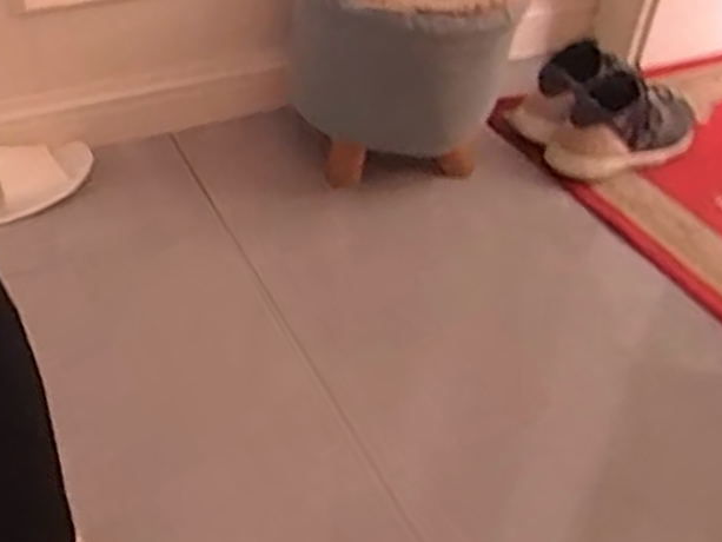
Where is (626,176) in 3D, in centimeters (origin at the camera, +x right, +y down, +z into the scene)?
(36.3, -13.9, 133.7)

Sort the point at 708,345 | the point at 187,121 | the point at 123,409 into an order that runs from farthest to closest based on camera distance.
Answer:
the point at 187,121
the point at 708,345
the point at 123,409

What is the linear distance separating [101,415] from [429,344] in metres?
0.417

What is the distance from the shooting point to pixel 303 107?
1.279 meters

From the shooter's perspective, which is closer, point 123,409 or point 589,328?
point 123,409

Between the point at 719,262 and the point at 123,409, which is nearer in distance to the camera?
the point at 123,409

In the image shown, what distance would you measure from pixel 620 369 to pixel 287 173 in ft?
1.557

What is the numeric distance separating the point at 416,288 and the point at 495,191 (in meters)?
0.199

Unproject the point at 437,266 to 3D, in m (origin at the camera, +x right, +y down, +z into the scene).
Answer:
(0.095, -0.009, 1.227)

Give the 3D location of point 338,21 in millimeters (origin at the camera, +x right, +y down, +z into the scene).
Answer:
(-30, -338, 1197)

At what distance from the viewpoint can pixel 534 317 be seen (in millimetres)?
1201

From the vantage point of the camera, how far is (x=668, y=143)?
1.352 m

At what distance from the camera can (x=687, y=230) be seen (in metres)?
1.235

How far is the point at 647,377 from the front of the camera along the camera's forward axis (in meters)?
1.123

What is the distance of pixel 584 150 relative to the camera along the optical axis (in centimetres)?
128.2

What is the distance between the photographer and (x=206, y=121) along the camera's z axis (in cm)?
125.4

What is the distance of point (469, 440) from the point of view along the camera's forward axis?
1102mm

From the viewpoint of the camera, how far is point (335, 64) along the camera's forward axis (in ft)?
4.034

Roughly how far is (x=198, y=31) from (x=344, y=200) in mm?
314

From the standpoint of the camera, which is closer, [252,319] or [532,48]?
[252,319]

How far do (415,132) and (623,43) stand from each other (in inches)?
22.51

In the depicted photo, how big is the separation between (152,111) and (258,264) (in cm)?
29.6

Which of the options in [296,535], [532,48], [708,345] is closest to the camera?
[296,535]
